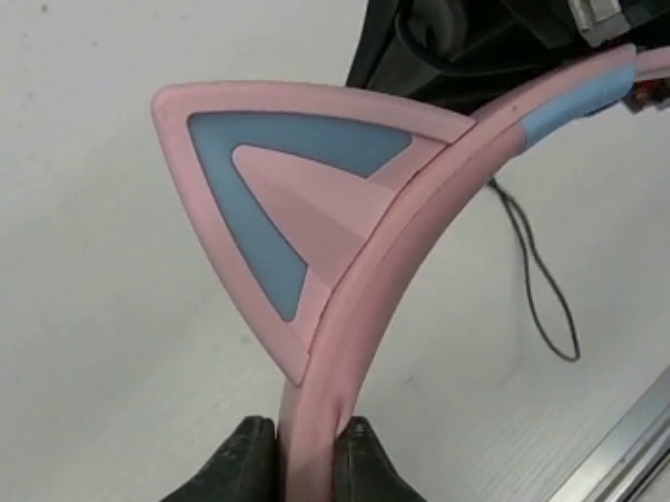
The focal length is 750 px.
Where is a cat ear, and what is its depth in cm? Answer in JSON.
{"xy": [287, 172], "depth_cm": 12.2}
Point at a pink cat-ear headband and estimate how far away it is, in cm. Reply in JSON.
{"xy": [321, 191], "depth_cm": 12.2}
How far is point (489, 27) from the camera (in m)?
0.15
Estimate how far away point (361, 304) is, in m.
0.12
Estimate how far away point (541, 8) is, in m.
0.13
